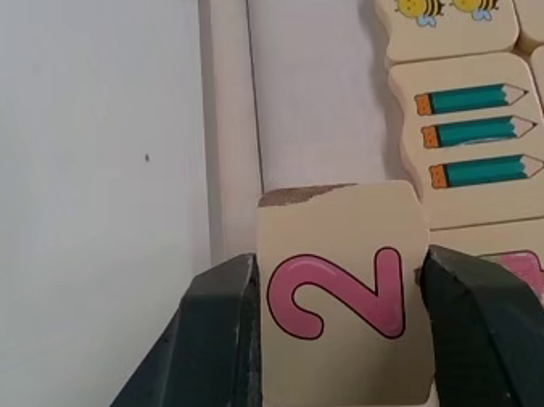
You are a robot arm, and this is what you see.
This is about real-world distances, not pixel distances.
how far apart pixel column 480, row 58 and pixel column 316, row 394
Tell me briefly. Roughly 8.6 centimetres in a straight line.
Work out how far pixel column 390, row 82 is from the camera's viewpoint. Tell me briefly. Maybe 14.1 centimetres.
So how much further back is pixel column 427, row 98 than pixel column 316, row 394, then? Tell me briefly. About 4.2 centimetres.
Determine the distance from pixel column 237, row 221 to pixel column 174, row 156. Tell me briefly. Around 2.3 centimetres.
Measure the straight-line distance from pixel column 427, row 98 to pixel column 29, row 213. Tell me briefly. Around 9.5 centimetres.
